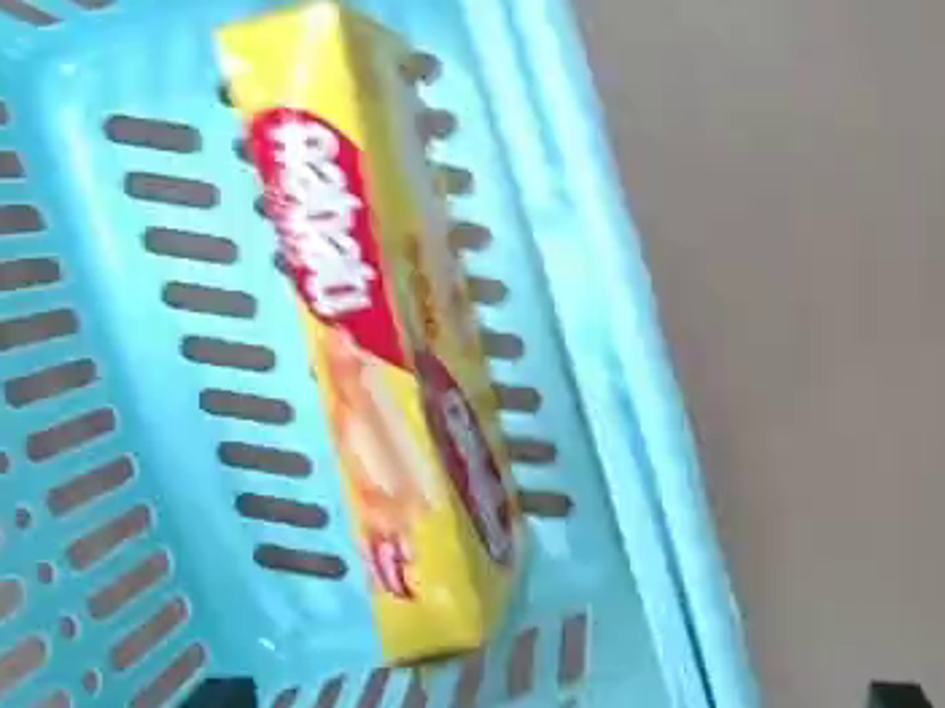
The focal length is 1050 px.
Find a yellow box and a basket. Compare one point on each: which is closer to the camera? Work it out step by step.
Yellow box: pixel (324, 90), depth ≈ 29.9 cm
Basket: pixel (47, 499), depth ≈ 34.1 cm
Compare the depths: 29.9 < 34.1
Closer to the camera: yellow box
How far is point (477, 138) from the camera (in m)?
0.391
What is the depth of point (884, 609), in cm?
42.0
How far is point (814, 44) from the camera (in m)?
0.386
